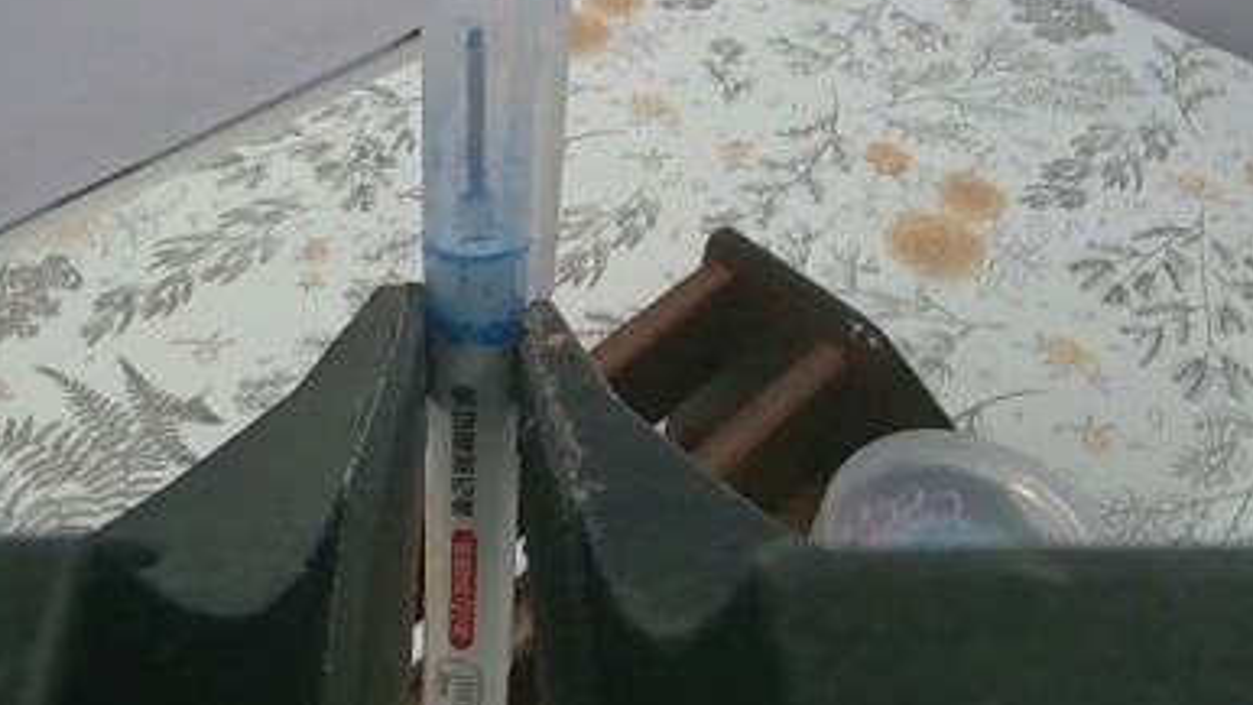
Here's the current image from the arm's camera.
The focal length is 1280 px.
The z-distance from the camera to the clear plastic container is 26.8cm.
